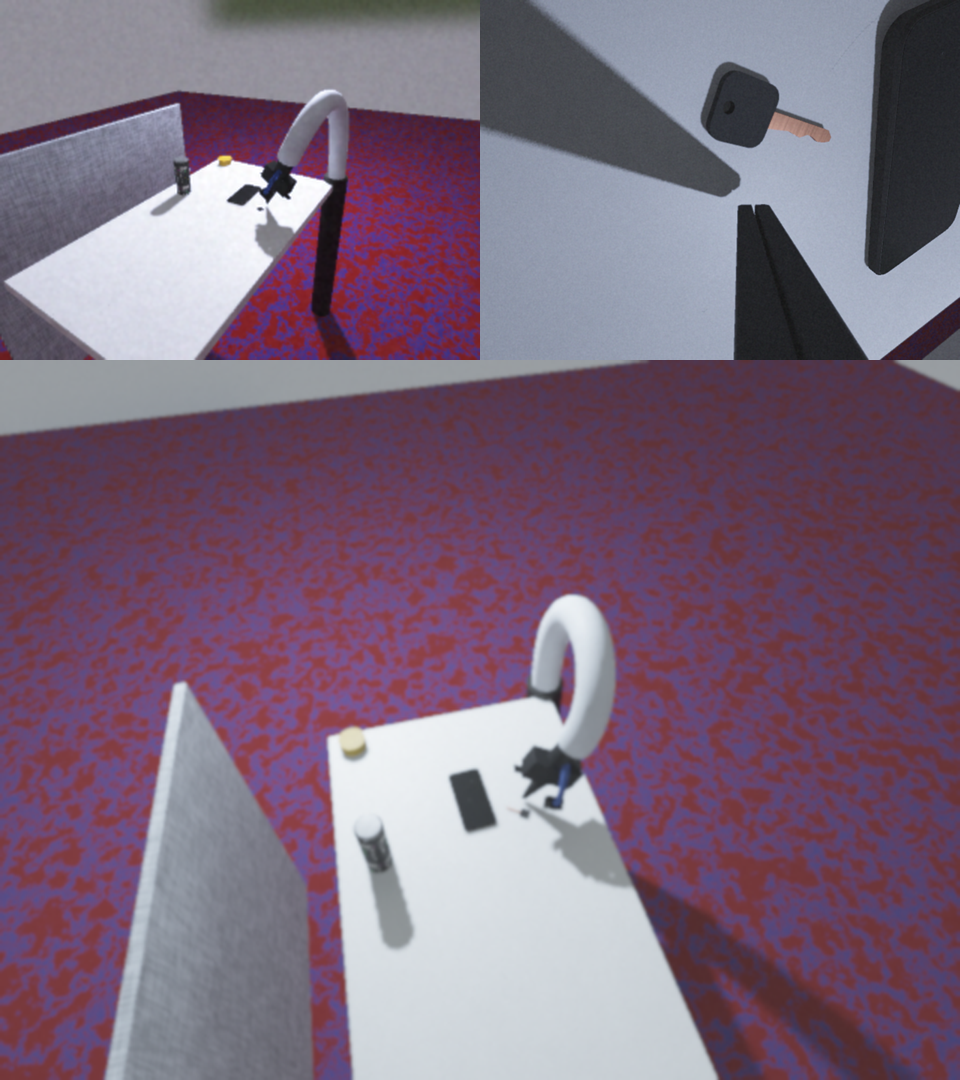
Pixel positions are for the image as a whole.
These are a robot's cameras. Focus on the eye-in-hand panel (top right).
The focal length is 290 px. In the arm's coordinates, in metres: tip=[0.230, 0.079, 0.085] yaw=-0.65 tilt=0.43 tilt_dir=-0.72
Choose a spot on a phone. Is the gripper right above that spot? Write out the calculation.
Phone: pixel (916, 134)
Going straight down, the gripper lands at: (742, 198)
Error right in the picture ≈ 0.082 m
Error up in the picture ≈ 0.015 m
Picture right, in the arm's axes = (cos(yaw), sin(yaw)) = (cos(-0.65), sin(-0.65)) = (0.796, -0.605)
Picture up, in the arm's axes = (-sin(yaw), cos(yaw)) = (0.605, 0.796)
Move = error right * picture right + error up * picture up = 0.082 * (0.796, -0.605) + 0.015 * (0.605, 0.796) = (0.074, -0.038) m
New position = tip + move = (0.230, 0.079) + (0.074, -0.038) = (0.304, 0.041) m
Distance to move = sqrt(0.074^2 + (-0.038)^2) = 0.083 m
Lined up (within 0.02 m)? 0.083 >= 0.02, so no
